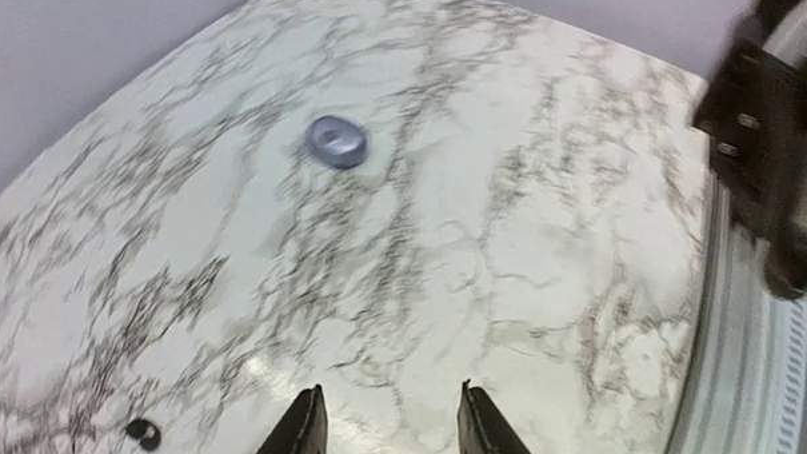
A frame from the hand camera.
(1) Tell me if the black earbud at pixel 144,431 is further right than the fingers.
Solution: No
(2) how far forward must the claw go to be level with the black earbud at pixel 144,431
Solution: 95 millimeters
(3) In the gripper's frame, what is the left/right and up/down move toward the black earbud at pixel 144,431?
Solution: 179 millimeters left and 191 millimeters down
